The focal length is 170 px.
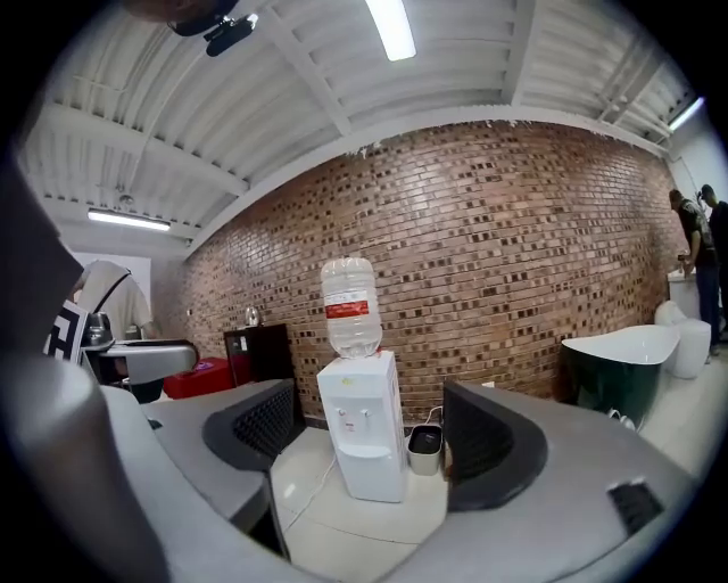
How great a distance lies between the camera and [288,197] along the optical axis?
4.879 feet

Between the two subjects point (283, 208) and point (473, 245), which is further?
point (283, 208)

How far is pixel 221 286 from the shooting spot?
184.1cm

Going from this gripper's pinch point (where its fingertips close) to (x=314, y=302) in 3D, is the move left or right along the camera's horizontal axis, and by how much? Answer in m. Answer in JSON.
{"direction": "left", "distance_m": 0.422}

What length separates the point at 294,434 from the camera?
1219 millimetres

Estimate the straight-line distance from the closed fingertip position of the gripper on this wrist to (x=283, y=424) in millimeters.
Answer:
52

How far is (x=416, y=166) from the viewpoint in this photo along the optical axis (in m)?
1.118

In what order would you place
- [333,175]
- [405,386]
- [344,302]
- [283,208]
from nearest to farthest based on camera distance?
[344,302] → [405,386] → [333,175] → [283,208]

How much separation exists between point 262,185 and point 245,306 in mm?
1429

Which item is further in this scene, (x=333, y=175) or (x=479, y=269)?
(x=333, y=175)

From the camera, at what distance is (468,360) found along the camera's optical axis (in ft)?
3.377

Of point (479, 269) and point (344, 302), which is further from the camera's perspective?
point (479, 269)

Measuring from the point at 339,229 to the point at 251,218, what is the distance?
120.5 cm

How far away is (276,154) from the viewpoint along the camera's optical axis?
1.503m

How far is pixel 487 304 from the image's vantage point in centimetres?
99.5

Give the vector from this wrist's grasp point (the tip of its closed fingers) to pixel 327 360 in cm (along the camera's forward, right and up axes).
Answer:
(124.6, -31.9, -48.4)

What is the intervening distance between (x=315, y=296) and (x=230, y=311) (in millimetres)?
1317

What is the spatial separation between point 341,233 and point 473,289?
1045 millimetres

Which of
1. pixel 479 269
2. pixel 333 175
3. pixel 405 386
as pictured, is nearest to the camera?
pixel 479 269

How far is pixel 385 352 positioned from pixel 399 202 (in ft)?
3.415

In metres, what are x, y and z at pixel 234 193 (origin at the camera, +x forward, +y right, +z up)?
(1.703, -1.701, 1.326)

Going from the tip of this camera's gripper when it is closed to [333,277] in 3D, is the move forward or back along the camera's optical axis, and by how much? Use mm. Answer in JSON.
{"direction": "forward", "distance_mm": 599}

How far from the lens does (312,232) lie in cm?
138.9

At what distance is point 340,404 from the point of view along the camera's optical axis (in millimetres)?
650

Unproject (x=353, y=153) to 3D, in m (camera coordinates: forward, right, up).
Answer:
(1.279, -0.119, 1.276)

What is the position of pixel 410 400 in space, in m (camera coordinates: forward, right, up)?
(1.146, 0.325, -0.781)

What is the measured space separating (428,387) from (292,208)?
1910 mm
